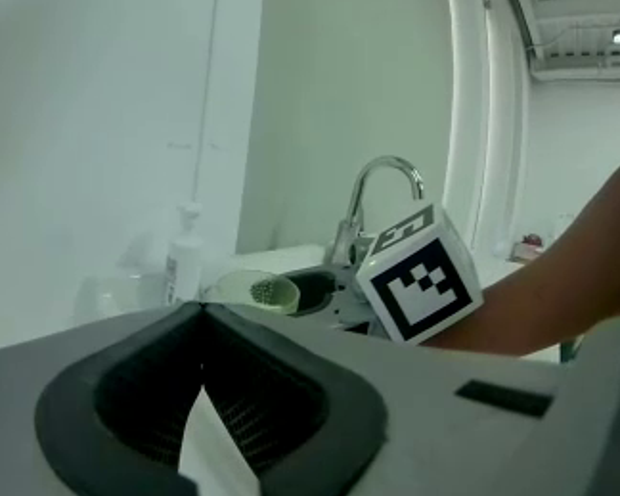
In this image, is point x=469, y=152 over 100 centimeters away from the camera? Yep
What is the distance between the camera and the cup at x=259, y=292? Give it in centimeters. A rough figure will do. Its depth is about 31 centimeters.
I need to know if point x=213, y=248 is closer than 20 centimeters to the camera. Nope
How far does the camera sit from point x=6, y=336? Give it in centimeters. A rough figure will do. Close to 28 centimeters.
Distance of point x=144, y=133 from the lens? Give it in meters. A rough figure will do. 0.33 meters.
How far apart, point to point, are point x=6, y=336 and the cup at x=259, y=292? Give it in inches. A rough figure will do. roughly 15 inches
